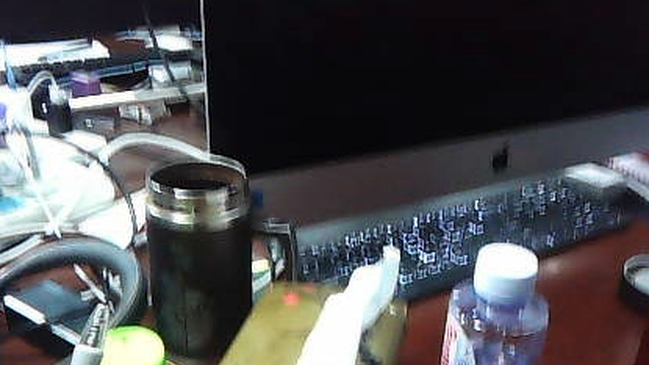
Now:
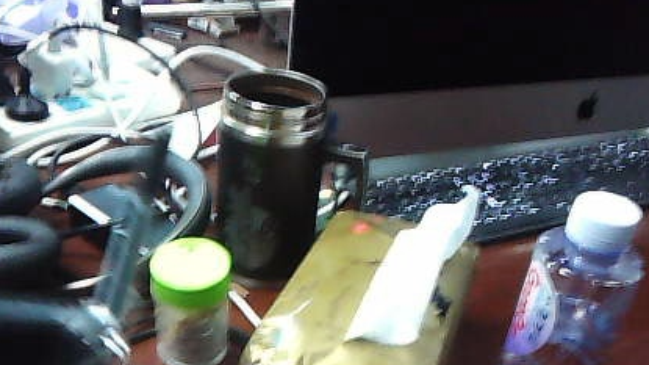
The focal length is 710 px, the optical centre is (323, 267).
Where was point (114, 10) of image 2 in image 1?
[44, 107]
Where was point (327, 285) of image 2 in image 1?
[259, 361]
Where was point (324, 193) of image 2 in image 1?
[260, 265]
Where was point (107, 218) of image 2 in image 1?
[43, 316]
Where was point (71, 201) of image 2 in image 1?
[6, 302]
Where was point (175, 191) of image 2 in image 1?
[112, 280]
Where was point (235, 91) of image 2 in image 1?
[157, 182]
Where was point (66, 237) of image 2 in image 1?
[3, 339]
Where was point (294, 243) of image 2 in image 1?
[231, 319]
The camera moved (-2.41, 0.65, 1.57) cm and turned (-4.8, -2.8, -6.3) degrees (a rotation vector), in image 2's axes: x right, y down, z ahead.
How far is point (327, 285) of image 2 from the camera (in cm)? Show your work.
Same point in image 1: (259, 361)
Lens distortion: small
With the camera's turn undone = (259, 361) rotated by (4.8, 2.8, 6.3) degrees = (288, 295)
Parallax in x = 288 − 327 = -39 px
Pixels from centre = 288 − 323 = -35 px
Depth = (focal length × move right − pixels from centre × move ahead) ÷ parallax = (710 × (-2.41) − (-35) × 1.57) ÷ (-39) = (-1711.1 − (-54.95)) ÷ (-39) = -1656.15 ÷ (-39) = 42.5 cm
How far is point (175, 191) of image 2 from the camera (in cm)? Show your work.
Same point in image 1: (112, 280)
Lens distortion: small
With the camera's turn undone = (112, 280) rotated by (4.8, 2.8, 6.3) degrees = (152, 200)
Parallax in x = 152 − 175 = -23 px
Pixels from centre = 152 − 323 = -171 px
Depth = (focal length × move right − pixels from centre × move ahead) ÷ parallax = (710 × (-2.41) − (-171) × 1.57) ÷ (-23) = (-1711.1 − (-268.47)) ÷ (-23) = -1442.63 ÷ (-23) = 62.7 cm
